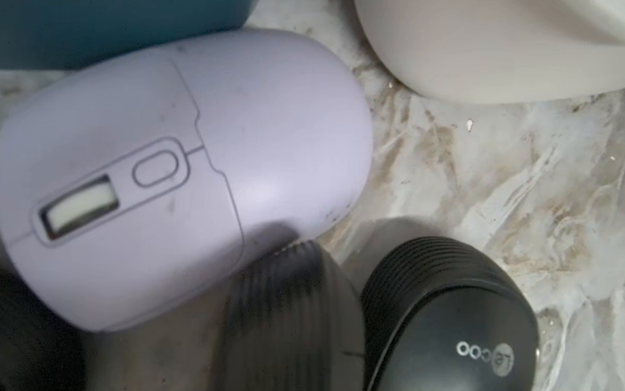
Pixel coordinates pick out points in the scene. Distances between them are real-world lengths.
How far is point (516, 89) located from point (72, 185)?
0.411 ft

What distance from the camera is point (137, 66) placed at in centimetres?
7.8

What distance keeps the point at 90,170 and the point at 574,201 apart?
0.19 m

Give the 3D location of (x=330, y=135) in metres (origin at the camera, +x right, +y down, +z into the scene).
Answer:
(0.004, -0.014, 0.098)

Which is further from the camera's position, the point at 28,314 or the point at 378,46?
the point at 378,46

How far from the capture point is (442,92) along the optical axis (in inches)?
5.23

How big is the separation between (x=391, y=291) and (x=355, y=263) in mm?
24

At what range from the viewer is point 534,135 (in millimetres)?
171

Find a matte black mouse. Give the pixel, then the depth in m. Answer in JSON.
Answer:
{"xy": [447, 390], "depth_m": 0.104}

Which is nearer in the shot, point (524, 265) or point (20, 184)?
point (20, 184)

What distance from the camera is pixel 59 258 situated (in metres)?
0.07

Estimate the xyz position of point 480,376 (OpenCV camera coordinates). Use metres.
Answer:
(0.049, 0.050, 0.109)

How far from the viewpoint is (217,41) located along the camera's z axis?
8.7cm

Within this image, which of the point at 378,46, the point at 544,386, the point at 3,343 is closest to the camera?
the point at 3,343

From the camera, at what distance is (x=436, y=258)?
0.12 m

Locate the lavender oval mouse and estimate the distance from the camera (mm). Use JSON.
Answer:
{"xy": [180, 170], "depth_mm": 75}

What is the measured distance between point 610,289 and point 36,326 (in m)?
0.22

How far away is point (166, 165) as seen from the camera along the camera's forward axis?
75 millimetres

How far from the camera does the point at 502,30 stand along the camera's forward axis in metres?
0.10
